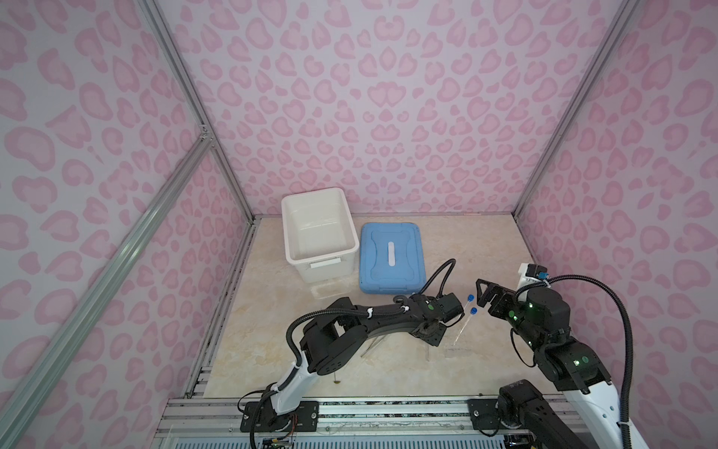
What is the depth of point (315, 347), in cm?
52.0
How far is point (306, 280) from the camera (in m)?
1.018
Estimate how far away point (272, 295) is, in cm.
98.9
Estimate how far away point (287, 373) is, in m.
0.589
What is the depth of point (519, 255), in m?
1.098
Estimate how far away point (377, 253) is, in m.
1.085
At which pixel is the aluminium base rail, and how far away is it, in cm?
(441, 418), 76.0 cm
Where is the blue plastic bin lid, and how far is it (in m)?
(390, 254), 1.079 m
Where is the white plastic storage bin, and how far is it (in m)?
(320, 237), 1.158 m
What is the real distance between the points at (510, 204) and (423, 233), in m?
0.428
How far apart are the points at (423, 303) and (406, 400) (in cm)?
32.3
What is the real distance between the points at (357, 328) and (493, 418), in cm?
52.6
